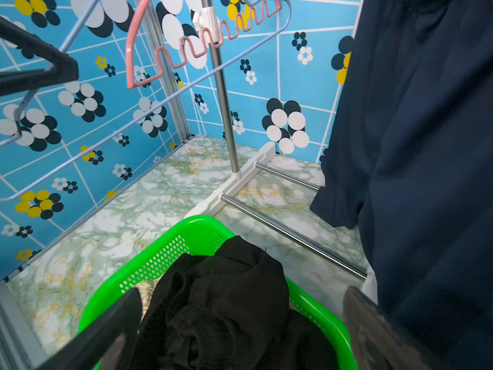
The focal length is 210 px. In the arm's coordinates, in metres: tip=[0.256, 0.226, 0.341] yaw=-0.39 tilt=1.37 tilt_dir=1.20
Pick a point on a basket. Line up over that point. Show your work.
Basket: pixel (199, 234)
Going straight down, the gripper lands: below the image
Gap right in the image ≈ -0.106 m
Gap up in the image ≈ 0.241 m
Image right, in the arm's axes = (cos(yaw), sin(yaw)) = (cos(-0.39), sin(-0.39)) = (0.925, -0.380)
Image up, in the arm's axes = (-sin(yaw), cos(yaw)) = (0.380, 0.925)
Move = gap right * image right + gap up * image up = -0.106 * (0.925, -0.380) + 0.241 * (0.380, 0.925) = (-0.006, 0.263) m
New position = tip + move = (0.256, 0.226) + (-0.006, 0.263) = (0.250, 0.489) m
Distance to move = sqrt((-0.006)^2 + 0.263^2) = 0.263 m
Lined up already (within 0.02 m)? 0.263 >= 0.02, so no
